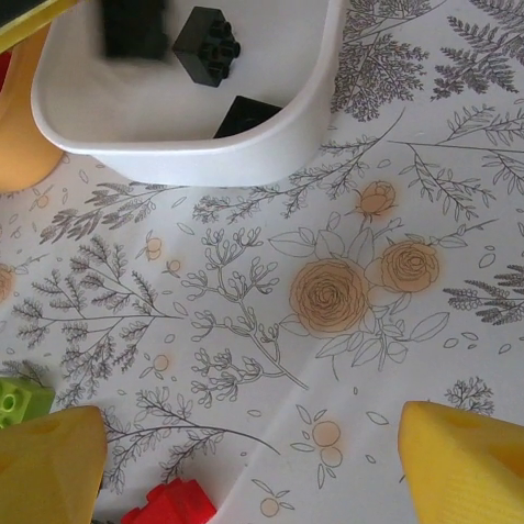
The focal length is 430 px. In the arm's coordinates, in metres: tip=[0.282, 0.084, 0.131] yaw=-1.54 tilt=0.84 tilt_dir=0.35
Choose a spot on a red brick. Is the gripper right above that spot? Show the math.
Red brick: pixel (166, 508)
Going straight down, the gripper lands at: (333, 420)
Error right in the picture ≈ -0.071 m
Error up in the picture ≈ -0.035 m
Picture right, in the arm's axes = (cos(yaw), sin(yaw)) = (cos(-1.54), sin(-1.54)) = (0.031, -1.000)
Picture up, in the arm's axes = (-sin(yaw), cos(yaw)) = (1.000, 0.031)
Move = error right · picture right + error up · picture up = -0.071 · (0.031, -1.000) + (-0.035) · (1.000, 0.031) = (-0.037, 0.070) m
Goal = tip + move = (0.282, 0.084) + (-0.037, 0.070) = (0.245, 0.154) m
Distance to move = √((-0.037)² + 0.070²) = 0.079 m
Lined up (within 0.02 m)? 0.079 ≥ 0.02, so no
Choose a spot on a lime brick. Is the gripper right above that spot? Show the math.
Lime brick: pixel (9, 400)
Going straight down, the gripper lands at: (333, 420)
Error right in the picture ≈ -0.172 m
Error up in the picture ≈ 0.012 m
Picture right, in the arm's axes = (cos(yaw), sin(yaw)) = (cos(-1.54), sin(-1.54)) = (0.031, -1.000)
Picture up, in the arm's axes = (-sin(yaw), cos(yaw)) = (1.000, 0.031)
Move = error right · picture right + error up · picture up = -0.172 · (0.031, -1.000) + 0.012 · (1.000, 0.031) = (0.007, 0.172) m
Goal = tip + move = (0.282, 0.084) + (0.007, 0.172) = (0.289, 0.256) m
Distance to move = √(0.007² + 0.172²) = 0.172 m
Lined up (within 0.02 m)? 0.172 ≥ 0.02, so no
